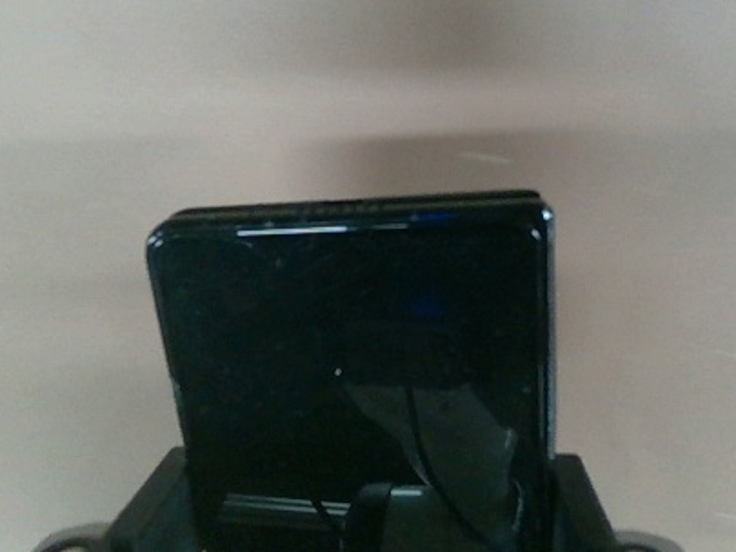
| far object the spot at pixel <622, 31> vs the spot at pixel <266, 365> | spot at pixel <622, 31> |
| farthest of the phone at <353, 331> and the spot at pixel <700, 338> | spot at pixel <700, 338> |
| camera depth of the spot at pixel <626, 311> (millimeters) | 235 |
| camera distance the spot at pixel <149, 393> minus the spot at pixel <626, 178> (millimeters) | 53 |
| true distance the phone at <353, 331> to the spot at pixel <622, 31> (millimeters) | 130 |
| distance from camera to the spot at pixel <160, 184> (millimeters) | 231 |
